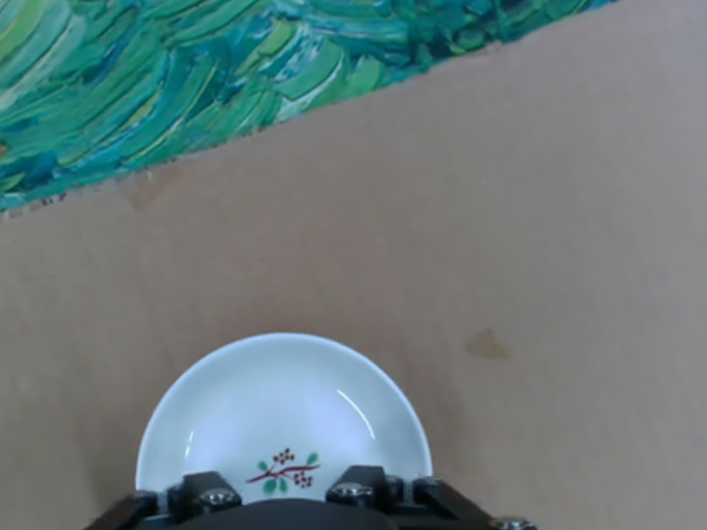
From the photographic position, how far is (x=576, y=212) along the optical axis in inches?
11.58

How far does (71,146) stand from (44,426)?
106 mm

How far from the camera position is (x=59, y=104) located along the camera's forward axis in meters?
0.28

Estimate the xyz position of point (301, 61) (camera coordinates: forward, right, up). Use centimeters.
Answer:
(29.0, -2.0, 7.8)

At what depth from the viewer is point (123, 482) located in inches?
10.87

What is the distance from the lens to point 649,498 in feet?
0.96

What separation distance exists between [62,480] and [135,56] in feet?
0.53

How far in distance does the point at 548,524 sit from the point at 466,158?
5.53 inches

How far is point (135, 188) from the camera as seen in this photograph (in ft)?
0.92

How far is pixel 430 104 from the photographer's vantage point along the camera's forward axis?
0.29 m

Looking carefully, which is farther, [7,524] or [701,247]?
[701,247]

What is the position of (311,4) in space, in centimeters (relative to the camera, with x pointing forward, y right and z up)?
(29.1, -1.6, 9.9)

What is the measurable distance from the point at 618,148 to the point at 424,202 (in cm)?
7.6

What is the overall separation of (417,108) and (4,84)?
157mm

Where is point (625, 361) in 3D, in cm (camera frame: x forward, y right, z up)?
(29.4, 10.2, -3.6)

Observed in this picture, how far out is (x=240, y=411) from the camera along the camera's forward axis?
246mm

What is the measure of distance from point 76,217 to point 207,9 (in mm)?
93

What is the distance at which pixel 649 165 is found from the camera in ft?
0.97

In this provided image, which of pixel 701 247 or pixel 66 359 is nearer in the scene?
pixel 66 359

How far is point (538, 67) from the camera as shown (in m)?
0.29
